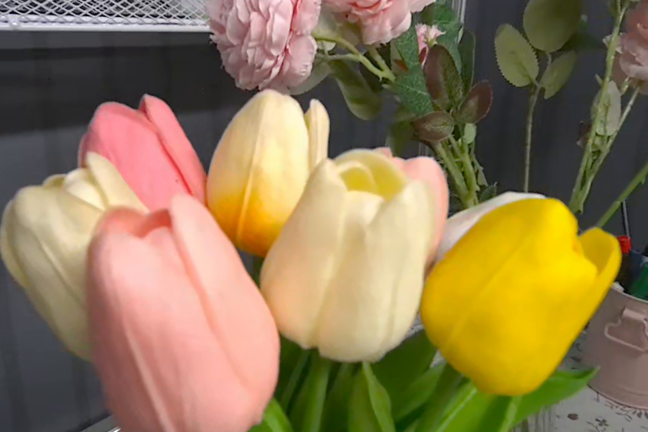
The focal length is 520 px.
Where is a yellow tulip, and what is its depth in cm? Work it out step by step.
Pixel: (512, 296)
Edge pixels: (454, 368), (564, 205)
Size in the image = √((564 − 454)² + (368 − 205)²) = 197 px
True size ≈ 4.2 cm
Depth = focal length × true size ÷ size in the image = 520 × 4.2 ÷ 197 = 11.1 cm
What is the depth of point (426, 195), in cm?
10.3
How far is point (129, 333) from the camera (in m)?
0.086
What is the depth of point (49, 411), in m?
0.488
